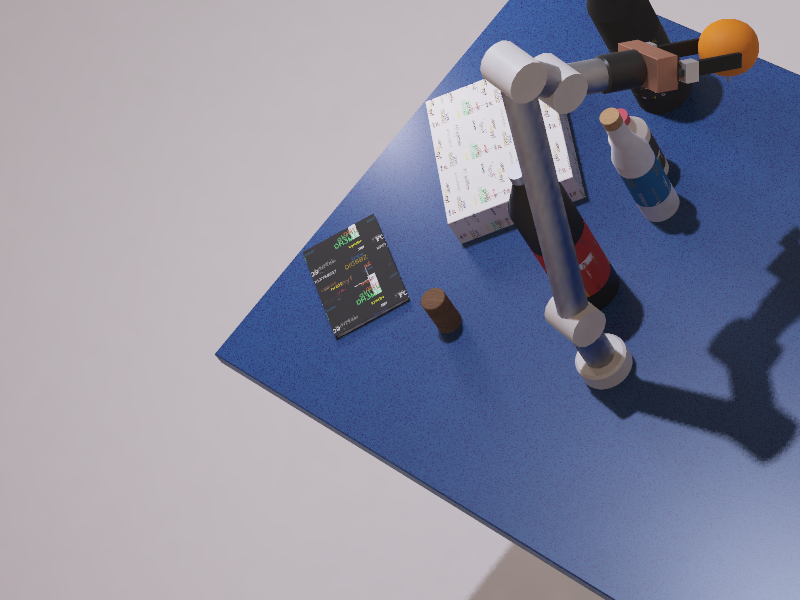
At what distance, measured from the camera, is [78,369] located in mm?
5612

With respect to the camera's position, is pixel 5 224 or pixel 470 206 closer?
pixel 470 206

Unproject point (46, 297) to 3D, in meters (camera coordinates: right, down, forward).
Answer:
(-0.760, -0.005, 5.765)

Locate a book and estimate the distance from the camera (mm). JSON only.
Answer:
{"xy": [355, 276], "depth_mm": 4194}

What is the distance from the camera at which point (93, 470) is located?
5.443 meters

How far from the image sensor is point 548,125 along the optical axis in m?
4.139

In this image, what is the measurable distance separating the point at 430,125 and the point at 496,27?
0.244m

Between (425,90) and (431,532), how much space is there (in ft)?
3.531

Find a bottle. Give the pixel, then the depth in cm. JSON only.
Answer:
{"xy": [639, 169], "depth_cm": 392.1}

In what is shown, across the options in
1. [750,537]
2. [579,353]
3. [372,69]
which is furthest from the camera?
[372,69]

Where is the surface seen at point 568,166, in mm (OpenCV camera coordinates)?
(256, -203, 4078)

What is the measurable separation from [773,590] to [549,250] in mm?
552

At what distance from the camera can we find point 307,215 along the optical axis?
5.589 m

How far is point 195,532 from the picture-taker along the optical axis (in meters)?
5.250

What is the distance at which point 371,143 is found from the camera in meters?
5.627

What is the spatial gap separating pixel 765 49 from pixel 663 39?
1342mm

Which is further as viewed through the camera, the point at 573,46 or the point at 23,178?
the point at 23,178

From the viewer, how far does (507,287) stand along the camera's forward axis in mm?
4071

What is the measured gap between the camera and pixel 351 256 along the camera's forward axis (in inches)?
166.13
